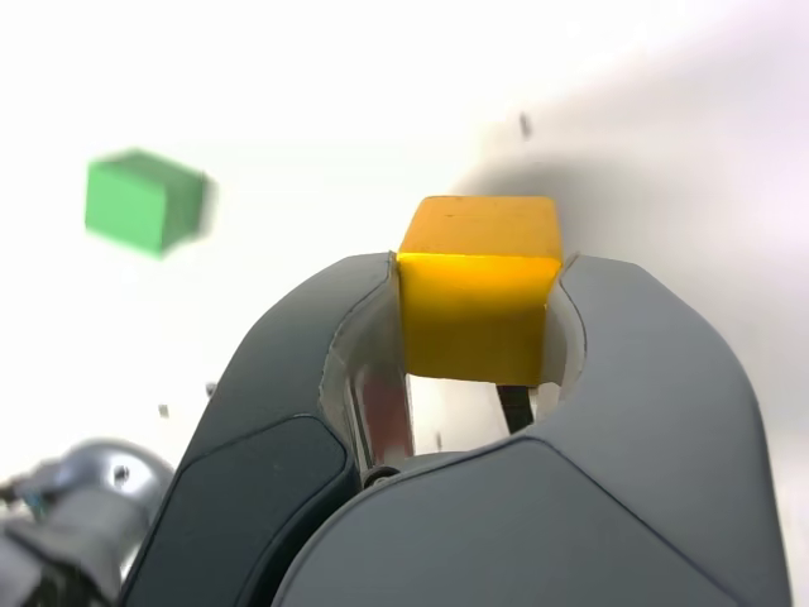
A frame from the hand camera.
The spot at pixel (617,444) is 20.9 centimetres above the table.
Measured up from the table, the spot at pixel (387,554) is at 22.4 centimetres.
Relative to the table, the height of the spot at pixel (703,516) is 21.9 centimetres.
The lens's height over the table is 25.9 centimetres.
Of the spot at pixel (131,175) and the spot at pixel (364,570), the spot at pixel (364,570) is higher.
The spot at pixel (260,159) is 0.0 centimetres above the table.
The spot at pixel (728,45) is 0.0 centimetres above the table.
